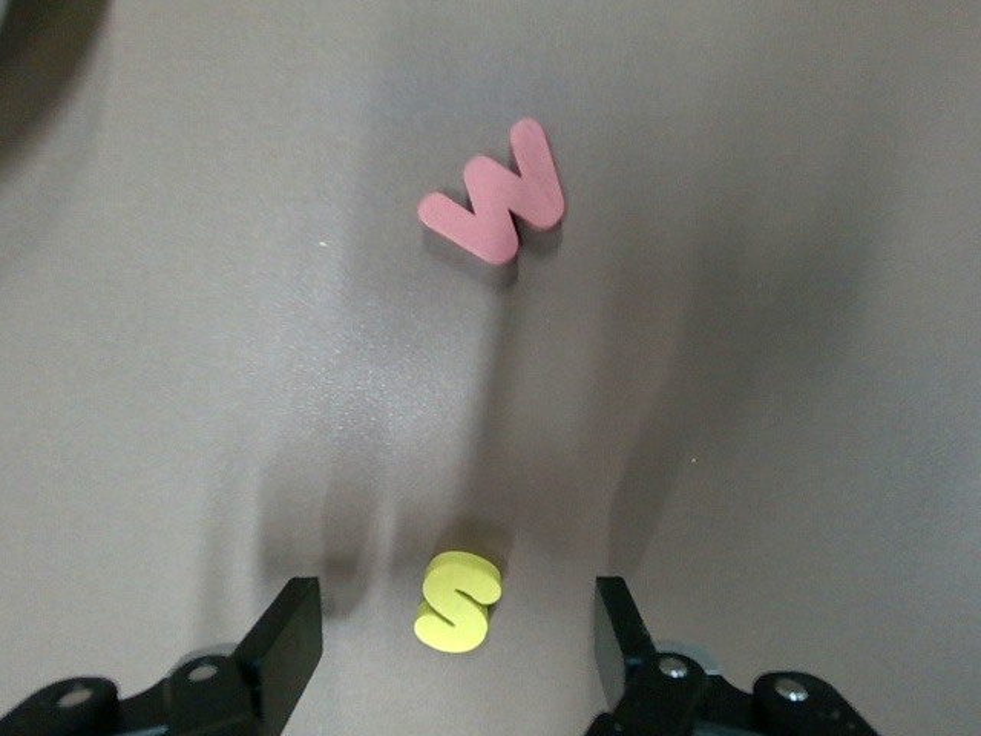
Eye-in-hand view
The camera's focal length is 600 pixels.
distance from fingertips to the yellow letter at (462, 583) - 13 mm
